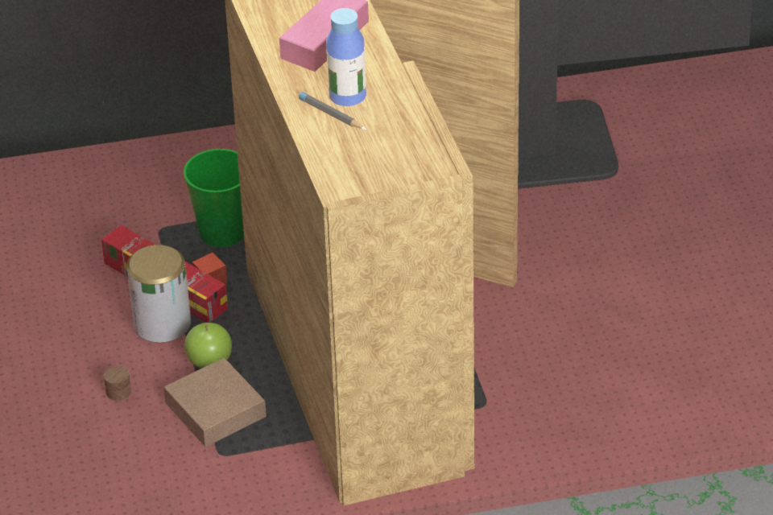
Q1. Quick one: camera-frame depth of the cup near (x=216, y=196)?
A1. 352 cm

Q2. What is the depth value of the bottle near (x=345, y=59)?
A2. 301 cm

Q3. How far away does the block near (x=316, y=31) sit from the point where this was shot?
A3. 311 cm

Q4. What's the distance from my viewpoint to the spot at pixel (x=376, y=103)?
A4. 306 cm

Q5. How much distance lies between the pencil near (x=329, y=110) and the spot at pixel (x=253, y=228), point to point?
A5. 42 cm

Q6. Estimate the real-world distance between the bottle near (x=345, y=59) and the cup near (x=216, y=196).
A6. 55 cm

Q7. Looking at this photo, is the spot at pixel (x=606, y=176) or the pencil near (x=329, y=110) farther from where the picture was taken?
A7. The spot at pixel (x=606, y=176)

